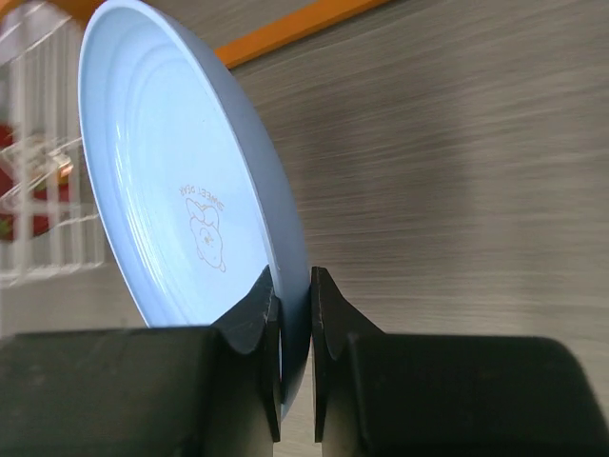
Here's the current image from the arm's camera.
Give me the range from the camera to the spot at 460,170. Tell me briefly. Roughly 0.259 m.
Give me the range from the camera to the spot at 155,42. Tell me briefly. Roughly 0.155 m.
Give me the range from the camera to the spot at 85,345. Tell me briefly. Roughly 0.033 m.
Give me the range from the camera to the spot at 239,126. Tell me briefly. Roughly 0.106 m.
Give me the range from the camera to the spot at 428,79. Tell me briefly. Roughly 0.272 m.
